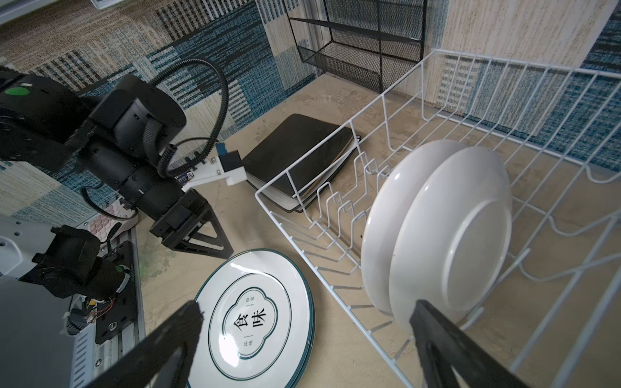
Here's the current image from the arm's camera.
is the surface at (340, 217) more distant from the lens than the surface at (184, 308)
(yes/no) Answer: Yes
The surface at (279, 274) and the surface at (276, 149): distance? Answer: Around 25.8 centimeters, point to point.
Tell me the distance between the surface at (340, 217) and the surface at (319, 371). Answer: Somewhere around 21.6 centimeters.
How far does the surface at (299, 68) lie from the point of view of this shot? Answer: I'd estimate 77.8 centimeters.
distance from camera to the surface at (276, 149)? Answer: 49.7 centimeters.
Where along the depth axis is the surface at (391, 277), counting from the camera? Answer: It's about 19.3 centimeters away.
